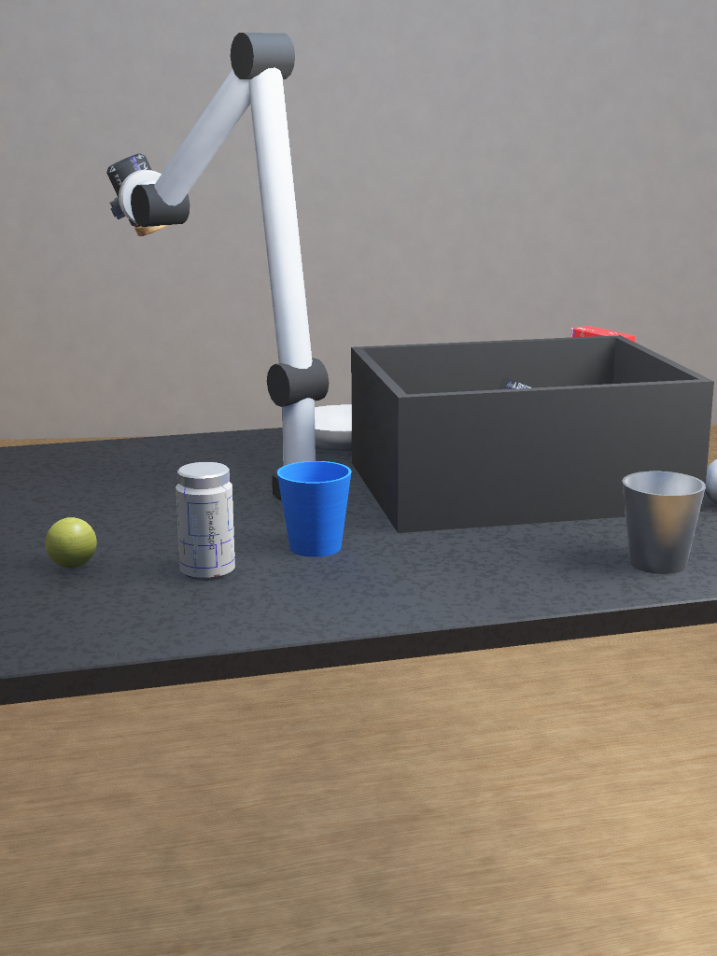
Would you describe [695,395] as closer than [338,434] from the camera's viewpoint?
Yes

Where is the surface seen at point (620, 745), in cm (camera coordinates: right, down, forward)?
(52.8, 54.0, 255.8)

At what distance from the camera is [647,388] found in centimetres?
155.3

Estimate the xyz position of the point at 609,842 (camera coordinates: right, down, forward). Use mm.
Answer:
(442, 643, 2234)

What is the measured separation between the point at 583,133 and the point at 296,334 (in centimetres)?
324.1

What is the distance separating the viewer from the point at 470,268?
4.67m

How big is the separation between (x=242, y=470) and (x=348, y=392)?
9.841ft

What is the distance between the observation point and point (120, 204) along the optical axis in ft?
5.96

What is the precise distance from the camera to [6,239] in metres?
4.53

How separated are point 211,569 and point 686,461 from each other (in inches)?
24.38

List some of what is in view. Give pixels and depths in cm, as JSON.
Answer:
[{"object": "jar", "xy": [205, 521], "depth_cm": 137.6}]

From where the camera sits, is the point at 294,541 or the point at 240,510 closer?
the point at 294,541

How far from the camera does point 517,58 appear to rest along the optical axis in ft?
14.61

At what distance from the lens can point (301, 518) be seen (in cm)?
145.2

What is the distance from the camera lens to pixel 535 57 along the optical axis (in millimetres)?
4455

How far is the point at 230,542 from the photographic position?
4.599 ft

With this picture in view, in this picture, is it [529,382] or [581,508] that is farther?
[529,382]

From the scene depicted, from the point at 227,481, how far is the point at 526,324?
3.49 meters
